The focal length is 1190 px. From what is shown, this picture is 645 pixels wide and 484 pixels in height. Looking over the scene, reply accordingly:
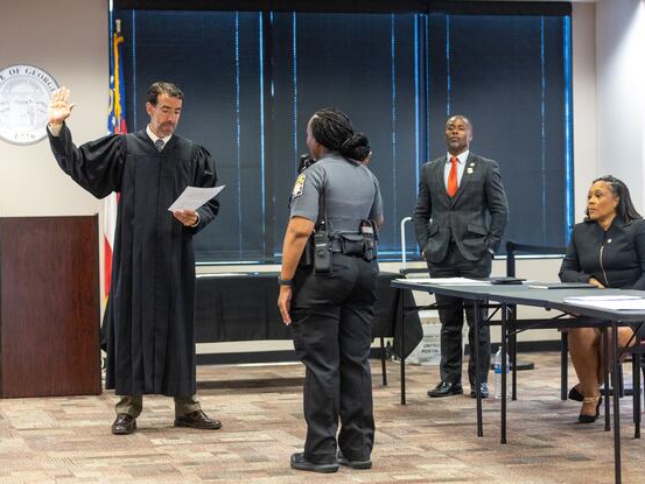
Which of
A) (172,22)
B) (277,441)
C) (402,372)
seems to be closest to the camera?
(277,441)

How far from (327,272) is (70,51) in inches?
180

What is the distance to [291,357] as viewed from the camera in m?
8.71

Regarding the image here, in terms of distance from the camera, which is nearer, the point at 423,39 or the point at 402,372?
the point at 402,372

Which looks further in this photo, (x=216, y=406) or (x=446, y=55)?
(x=446, y=55)

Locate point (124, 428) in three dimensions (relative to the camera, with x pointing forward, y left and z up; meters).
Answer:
(5.46, 0.91, -0.86)

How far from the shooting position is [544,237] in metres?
9.23

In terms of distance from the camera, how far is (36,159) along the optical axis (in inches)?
326

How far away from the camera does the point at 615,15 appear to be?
29.1 feet

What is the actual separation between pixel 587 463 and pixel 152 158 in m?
2.37

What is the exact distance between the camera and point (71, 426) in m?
5.75

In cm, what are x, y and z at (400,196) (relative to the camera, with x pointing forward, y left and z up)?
(894, -59, 34)

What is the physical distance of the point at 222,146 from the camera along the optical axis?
8645 millimetres

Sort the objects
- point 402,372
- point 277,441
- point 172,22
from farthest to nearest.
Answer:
point 172,22 → point 402,372 → point 277,441

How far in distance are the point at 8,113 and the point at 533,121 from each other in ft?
12.9

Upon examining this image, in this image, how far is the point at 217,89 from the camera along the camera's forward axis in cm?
864

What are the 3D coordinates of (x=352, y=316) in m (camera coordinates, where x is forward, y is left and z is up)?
(4.55, -0.12, -0.29)

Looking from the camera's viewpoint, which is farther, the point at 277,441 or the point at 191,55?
the point at 191,55

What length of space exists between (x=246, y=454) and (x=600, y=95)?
5.32 m

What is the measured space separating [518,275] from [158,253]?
169 inches

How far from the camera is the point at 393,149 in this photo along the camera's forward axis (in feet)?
29.3

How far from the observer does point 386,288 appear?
7.48 meters

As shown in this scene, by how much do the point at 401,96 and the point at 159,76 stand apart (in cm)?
182
